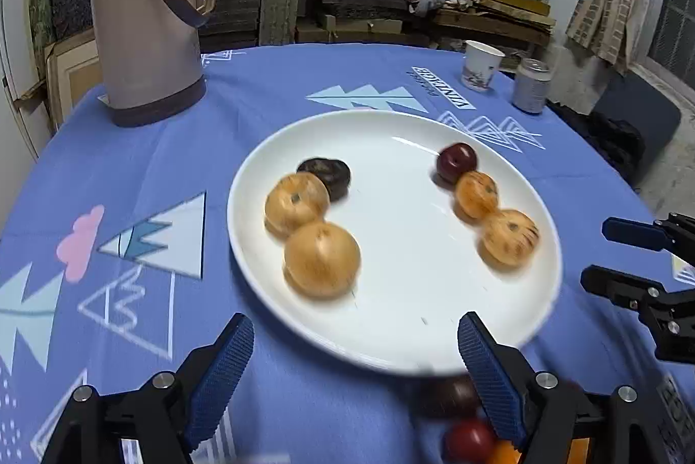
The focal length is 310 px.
(1) how far apart the tan blob at column 299, row 198 and the plain yellow-tan round fruit at column 322, row 255
In mm, please. Just the number.
Solution: 53
(2) Quick check: width of the plain yellow-tan round fruit at column 322, row 255? In mm, please. Just the number.
Solution: 44
(3) Which is nearer to the camera, would you say: the tan blob at column 299, row 198 or the paper cup at column 483, row 60?
Solution: tan blob
